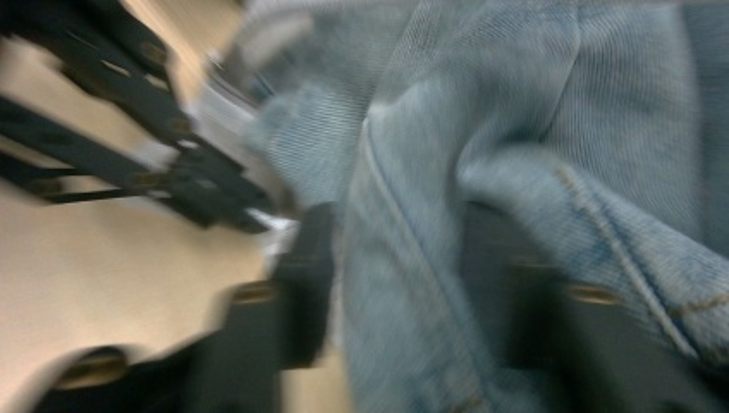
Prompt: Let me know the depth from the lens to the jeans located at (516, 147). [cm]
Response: 10.1 cm.

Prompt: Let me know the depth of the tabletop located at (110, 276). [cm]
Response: 15.1 cm.

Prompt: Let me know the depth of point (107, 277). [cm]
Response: 15.1 cm.

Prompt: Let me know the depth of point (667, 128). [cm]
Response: 9.8 cm.

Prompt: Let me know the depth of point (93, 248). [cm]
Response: 15.6 cm.

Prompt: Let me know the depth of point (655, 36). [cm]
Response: 9.7 cm.

